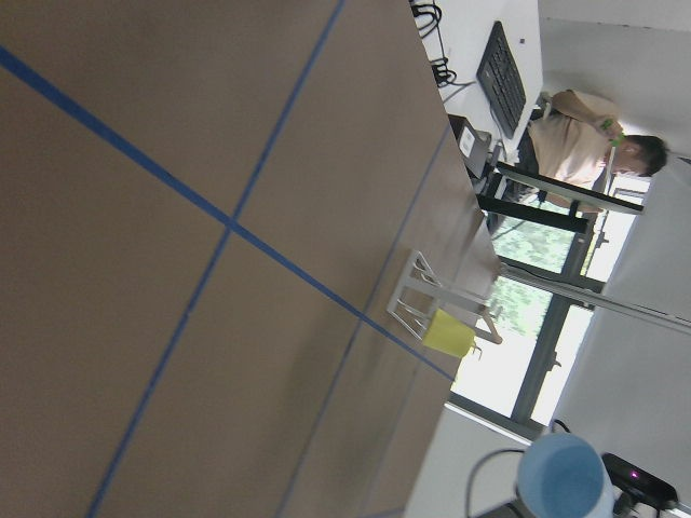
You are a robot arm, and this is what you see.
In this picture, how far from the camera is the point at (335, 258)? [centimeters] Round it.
around 74 centimeters

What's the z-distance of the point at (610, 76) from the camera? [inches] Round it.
around 94 inches

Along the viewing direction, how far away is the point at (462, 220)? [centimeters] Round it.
around 117 centimeters

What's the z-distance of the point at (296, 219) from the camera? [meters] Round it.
around 0.63 meters

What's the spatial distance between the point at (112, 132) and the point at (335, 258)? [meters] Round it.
around 0.40 meters

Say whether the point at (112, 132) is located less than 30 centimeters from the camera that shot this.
no

